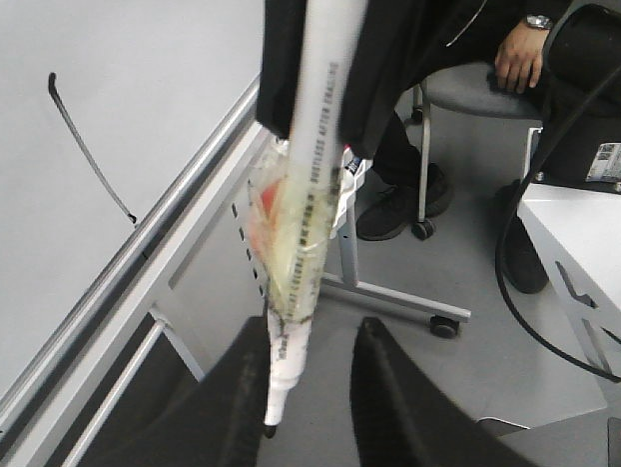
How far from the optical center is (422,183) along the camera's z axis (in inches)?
51.72

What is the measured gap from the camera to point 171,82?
39.1cm

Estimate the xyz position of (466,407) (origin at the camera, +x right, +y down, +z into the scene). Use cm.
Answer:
(33.8, 37.5, 109.1)

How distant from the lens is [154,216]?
410mm

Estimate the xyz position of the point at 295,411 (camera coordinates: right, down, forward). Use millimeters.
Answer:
(-35, 397, 1127)

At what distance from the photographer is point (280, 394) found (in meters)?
0.148

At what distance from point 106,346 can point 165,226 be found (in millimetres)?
107

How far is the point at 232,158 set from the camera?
521 millimetres

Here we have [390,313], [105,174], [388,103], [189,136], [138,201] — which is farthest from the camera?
[390,313]

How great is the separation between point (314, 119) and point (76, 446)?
1.281 feet

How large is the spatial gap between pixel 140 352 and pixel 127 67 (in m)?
0.245

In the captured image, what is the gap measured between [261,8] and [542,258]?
15.21 inches

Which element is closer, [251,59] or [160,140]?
[160,140]

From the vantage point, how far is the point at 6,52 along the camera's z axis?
10.20 inches

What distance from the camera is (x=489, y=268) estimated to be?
4.260ft

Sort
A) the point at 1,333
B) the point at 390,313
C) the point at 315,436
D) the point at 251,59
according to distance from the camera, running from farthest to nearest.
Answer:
the point at 390,313
the point at 315,436
the point at 251,59
the point at 1,333

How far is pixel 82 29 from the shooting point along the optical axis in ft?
0.986

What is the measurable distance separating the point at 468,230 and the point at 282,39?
4.414ft

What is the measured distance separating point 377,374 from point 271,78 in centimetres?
7.3

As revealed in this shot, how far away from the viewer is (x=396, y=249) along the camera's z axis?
1369mm

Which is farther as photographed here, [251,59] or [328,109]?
[251,59]

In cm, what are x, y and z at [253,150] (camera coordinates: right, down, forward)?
(-6.5, -9.4, 55.3)
